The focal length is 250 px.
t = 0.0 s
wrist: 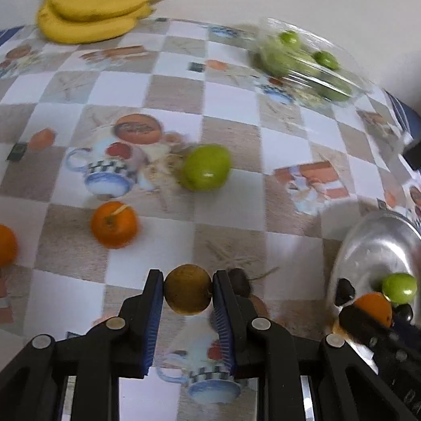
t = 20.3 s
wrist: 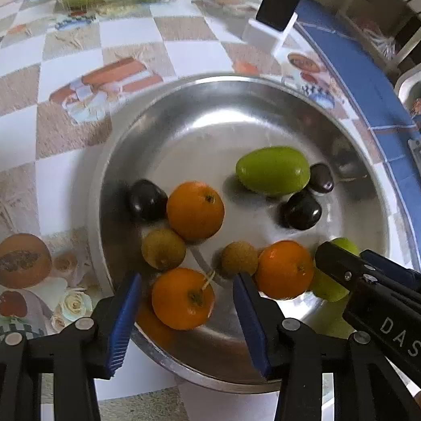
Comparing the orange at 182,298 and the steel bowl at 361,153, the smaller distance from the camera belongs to the orange.
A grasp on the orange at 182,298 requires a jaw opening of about 3.6 centimetres.
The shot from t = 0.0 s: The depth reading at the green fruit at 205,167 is 19.8 centimetres.
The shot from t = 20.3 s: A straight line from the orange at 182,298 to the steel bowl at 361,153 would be 19.8 centimetres long.
